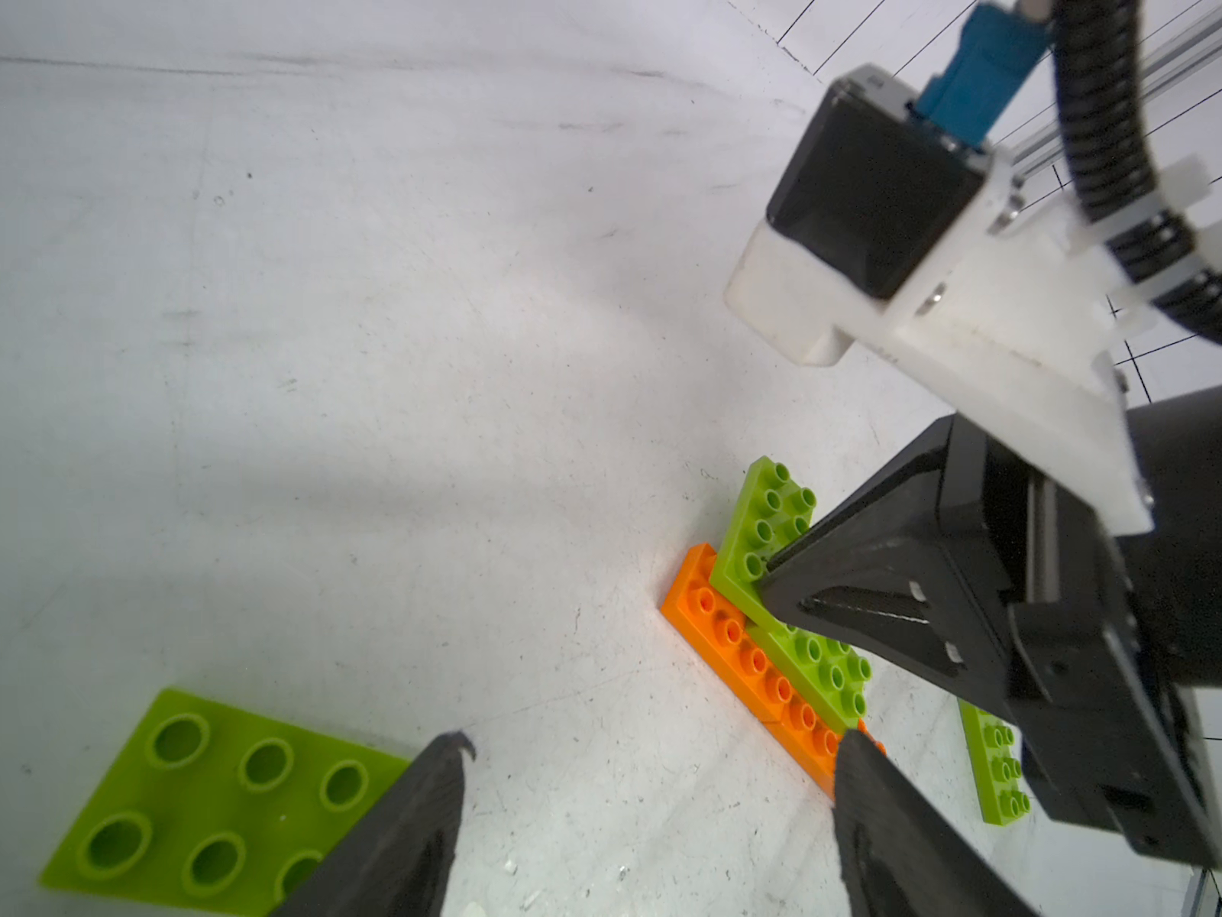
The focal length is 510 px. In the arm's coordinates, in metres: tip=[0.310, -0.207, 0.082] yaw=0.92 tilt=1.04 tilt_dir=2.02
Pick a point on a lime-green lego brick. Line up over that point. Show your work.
Lime-green lego brick: at (224, 800)
Where the gripper would land: (479, 733)
Offset right in the image ≈ -0.055 m
Offset up in the image ≈ -0.008 m
Image right, in the arm's axes = (cos(yaw), sin(yaw)) = (cos(0.92), sin(0.92)) = (0.606, 0.796)
Image up, in the arm's axes = (-sin(yaw), cos(yaw)) = (-0.796, 0.606)
Move = offset right × image right + offset up × image up = -0.055 × (0.606, 0.796) + (-0.008) × (-0.796, 0.606) = (-0.027, -0.049) m
Goal = tip + move = (0.310, -0.207) + (-0.027, -0.049) = (0.283, -0.256) m
Distance to move = √((-0.027)² + (-0.049)²) = 0.056 m
Already lined up (within 0.02 m)? 0.056 ≥ 0.02, so no
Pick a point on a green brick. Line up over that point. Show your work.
Green brick: at (774, 504)
Where the gripper would land: (479, 733)
Offset right in the image ≈ 0.107 m
Offset up in the image ≈ 0.077 m
Image right, in the arm's axes = (cos(yaw), sin(yaw)) = (cos(0.92), sin(0.92)) = (0.606, 0.796)
Image up, in the arm's axes = (-sin(yaw), cos(yaw)) = (-0.796, 0.606)
Move = offset right × image right + offset up × image up = 0.107 × (0.606, 0.796) + 0.077 × (-0.796, 0.606) = (0.004, 0.132) m
Goal = tip + move = (0.310, -0.207) + (0.004, 0.132) = (0.314, -0.075) m
Distance to move = √(0.004² + 0.132²) = 0.132 m
Already lined up (within 0.02 m)? 0.132 ≥ 0.02, so no
